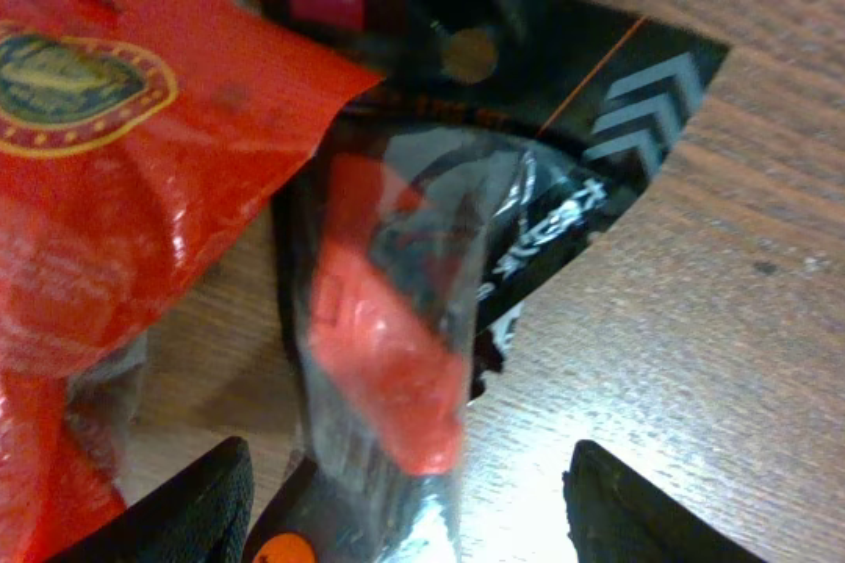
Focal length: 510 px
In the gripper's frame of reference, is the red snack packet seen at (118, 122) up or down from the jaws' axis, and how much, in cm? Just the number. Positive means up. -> 6.1
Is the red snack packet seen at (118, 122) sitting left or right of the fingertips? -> left
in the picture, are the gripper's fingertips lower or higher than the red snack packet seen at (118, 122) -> lower
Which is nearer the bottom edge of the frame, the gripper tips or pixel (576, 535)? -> pixel (576, 535)
